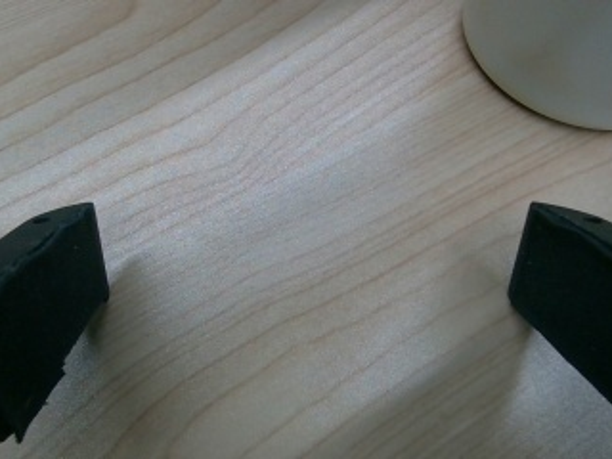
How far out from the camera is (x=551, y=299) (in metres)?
0.079

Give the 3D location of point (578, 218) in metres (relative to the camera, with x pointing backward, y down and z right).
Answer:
(-0.077, -0.002, 0.048)

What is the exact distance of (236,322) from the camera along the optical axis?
9.2 cm

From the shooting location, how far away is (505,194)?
11.0cm

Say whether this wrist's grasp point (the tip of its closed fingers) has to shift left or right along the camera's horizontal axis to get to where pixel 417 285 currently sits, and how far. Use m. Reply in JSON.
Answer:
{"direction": "right", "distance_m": 0.023}

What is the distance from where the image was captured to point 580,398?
9.2 cm

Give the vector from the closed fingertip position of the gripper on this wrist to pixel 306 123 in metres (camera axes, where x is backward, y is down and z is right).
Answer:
(-0.002, -0.031, -0.002)

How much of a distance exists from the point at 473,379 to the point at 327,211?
4.9 cm

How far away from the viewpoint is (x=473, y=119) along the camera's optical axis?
118 millimetres

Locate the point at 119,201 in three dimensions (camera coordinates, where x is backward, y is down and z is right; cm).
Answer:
(-10.1, -0.7, -4.7)

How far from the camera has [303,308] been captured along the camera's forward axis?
9.4 centimetres

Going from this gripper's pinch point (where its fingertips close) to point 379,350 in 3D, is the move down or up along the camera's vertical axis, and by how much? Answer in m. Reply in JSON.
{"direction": "down", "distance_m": 0.025}

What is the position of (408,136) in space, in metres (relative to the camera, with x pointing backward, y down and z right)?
(-0.114, -0.025, 0.027)

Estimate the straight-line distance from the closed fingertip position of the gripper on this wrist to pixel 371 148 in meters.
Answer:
0.028

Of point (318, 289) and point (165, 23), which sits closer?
point (318, 289)

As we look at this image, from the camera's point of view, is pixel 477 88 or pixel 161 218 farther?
pixel 477 88

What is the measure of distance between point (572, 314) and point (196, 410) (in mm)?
73

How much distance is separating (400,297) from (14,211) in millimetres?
96

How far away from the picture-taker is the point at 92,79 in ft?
0.376

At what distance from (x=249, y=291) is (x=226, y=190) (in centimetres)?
2.7

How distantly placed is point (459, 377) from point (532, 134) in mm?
70

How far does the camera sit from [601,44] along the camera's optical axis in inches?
3.82

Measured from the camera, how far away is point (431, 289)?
0.322 ft

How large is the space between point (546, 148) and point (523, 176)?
0.012 meters
